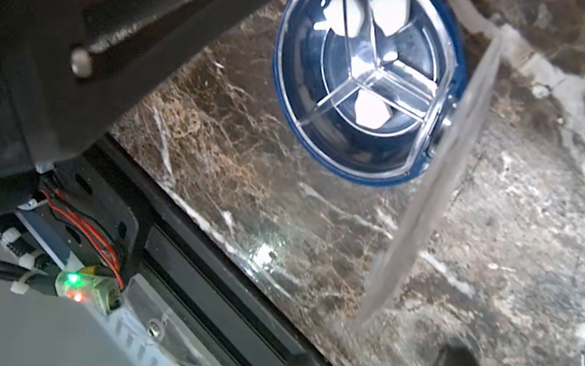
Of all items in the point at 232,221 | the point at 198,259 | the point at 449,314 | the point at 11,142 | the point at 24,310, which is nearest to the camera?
the point at 11,142

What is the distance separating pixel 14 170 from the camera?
0.346ft

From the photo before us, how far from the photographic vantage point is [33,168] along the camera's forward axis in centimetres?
10.7

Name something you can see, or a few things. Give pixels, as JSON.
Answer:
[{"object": "clear disc lid", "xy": [435, 176]}]

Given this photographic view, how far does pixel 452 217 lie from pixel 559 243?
0.123 ft

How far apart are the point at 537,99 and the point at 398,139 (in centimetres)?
4.9

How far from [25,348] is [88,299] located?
18.5 centimetres

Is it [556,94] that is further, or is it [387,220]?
[387,220]

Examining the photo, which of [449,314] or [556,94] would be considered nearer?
[556,94]

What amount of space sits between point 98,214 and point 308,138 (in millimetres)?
165

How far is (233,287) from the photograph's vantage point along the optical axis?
0.254 meters

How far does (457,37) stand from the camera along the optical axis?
13.5 cm

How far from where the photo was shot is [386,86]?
0.510 feet

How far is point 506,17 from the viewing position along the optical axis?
0.421 feet

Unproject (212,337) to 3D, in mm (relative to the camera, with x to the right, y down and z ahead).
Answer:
(-41, 78, 282)

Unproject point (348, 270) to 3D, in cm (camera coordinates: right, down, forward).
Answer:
(2.6, 3.5, 20.5)

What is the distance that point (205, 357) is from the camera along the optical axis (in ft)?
0.936

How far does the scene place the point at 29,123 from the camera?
4.03 inches
